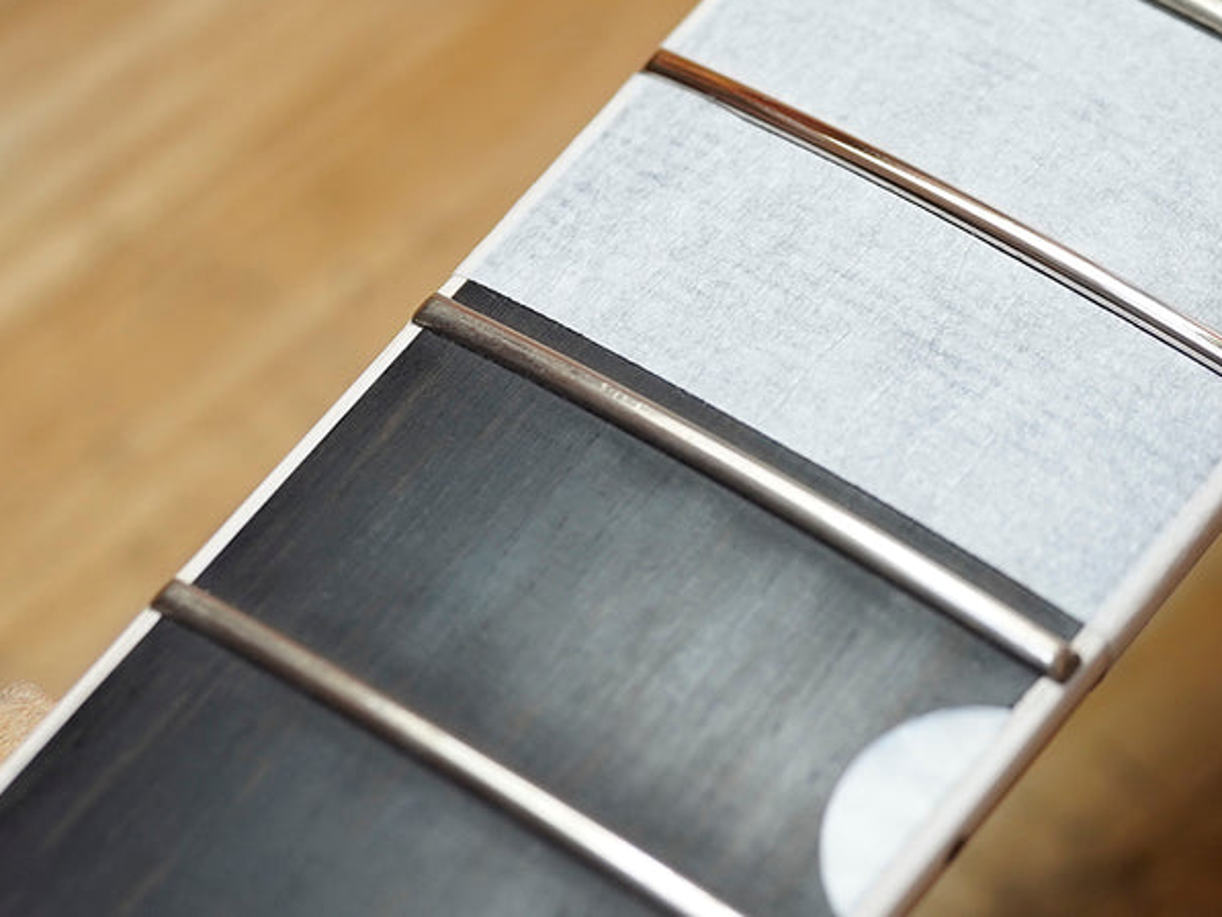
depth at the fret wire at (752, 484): 24.9 cm
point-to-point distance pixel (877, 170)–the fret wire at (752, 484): 2.6 cm
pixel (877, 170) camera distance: 26.1 cm
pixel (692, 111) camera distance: 26.7 cm
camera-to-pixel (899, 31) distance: 27.0 cm
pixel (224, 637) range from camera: 24.5 cm
